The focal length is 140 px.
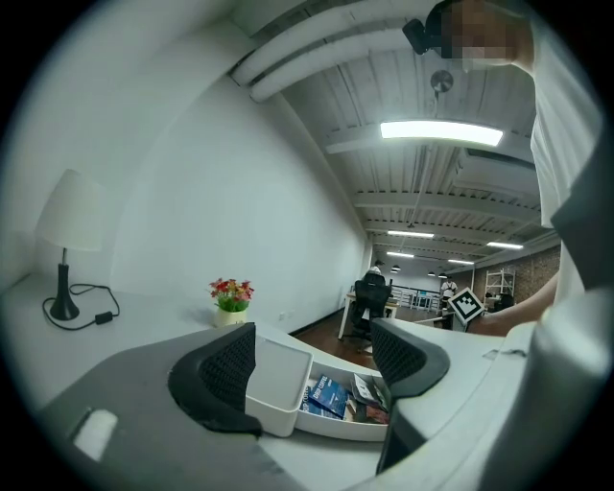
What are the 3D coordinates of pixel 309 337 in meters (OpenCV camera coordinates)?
(-0.010, 1.345, 1.927)

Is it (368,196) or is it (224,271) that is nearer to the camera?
(224,271)

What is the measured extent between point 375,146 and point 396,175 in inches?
41.38

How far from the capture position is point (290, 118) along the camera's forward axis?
1317 mm

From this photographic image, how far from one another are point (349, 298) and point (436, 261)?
3.67 meters

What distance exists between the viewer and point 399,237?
427.3cm

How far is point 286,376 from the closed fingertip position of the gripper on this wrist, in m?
0.25

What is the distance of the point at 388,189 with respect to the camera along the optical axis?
2.73 m

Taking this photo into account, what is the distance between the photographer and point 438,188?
6.863 ft

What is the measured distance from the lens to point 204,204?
32.42 inches

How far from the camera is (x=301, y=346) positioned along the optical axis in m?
0.48

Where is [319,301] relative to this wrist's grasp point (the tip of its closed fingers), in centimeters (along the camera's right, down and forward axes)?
(16.2, 90.9, 229.3)

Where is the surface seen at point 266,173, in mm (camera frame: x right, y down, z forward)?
(-402, -671, 1214)

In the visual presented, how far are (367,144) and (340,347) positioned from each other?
2.71 metres

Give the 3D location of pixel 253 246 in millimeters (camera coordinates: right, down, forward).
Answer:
(-490, 8, 1210)

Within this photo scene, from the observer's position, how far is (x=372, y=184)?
2739 mm

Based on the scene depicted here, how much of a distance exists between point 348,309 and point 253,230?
5.830 feet

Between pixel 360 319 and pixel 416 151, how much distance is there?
8.498 ft

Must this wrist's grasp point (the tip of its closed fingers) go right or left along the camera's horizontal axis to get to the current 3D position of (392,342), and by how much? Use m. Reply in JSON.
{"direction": "right", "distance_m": 0.036}

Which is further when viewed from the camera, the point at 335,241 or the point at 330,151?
the point at 335,241

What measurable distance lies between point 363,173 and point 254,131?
83.49 inches

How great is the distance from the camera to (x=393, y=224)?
12.895 feet

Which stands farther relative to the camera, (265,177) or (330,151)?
(330,151)

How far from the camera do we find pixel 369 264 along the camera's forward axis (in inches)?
170.17

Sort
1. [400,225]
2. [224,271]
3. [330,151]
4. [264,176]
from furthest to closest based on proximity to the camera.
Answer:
[400,225]
[330,151]
[264,176]
[224,271]

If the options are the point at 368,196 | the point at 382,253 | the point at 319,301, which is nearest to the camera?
the point at 319,301

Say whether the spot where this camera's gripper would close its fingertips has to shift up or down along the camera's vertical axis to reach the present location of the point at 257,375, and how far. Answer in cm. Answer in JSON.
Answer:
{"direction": "down", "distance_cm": 19.3}
